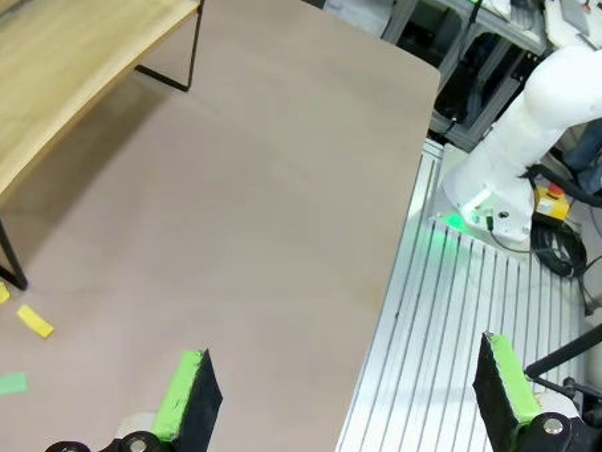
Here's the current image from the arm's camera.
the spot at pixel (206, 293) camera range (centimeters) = 56
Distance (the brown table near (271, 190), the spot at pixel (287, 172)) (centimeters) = 4
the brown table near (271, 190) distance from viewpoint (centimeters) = 67
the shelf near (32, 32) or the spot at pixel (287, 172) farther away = spot at pixel (287, 172)
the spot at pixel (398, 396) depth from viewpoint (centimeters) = 71
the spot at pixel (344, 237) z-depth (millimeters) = 667
